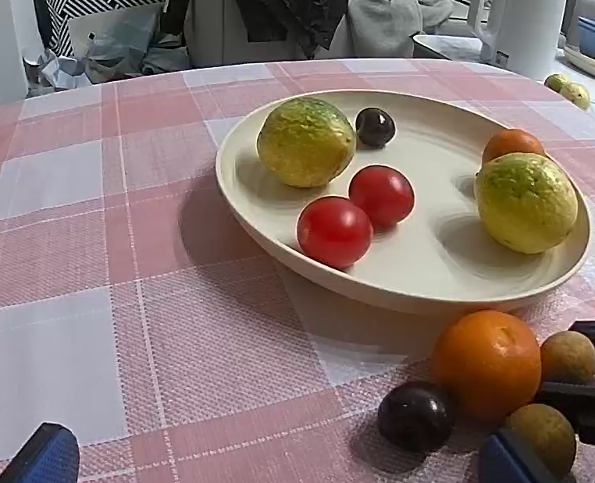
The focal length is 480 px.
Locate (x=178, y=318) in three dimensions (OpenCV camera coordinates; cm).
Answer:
(-5.1, 3.3, 19.9)

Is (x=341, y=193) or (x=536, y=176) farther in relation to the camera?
(x=341, y=193)

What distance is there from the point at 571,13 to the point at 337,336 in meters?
1.708

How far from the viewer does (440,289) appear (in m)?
0.211

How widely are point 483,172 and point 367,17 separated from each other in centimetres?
104.6

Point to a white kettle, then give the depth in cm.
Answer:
(521, 12), 72.2 cm

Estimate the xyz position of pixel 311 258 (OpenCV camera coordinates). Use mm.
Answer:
(6, 7, 212)

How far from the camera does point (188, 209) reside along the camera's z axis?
0.260 metres

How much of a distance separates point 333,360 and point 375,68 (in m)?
0.349

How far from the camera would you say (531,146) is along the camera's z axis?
0.831 feet

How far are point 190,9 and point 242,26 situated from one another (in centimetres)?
43.3

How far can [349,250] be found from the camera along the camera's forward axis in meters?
0.207

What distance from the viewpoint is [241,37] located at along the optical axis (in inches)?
42.67

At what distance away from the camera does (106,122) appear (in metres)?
0.348

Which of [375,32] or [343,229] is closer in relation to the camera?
[343,229]

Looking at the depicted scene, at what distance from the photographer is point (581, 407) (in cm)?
13.9

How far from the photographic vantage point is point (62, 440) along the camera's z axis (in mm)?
100
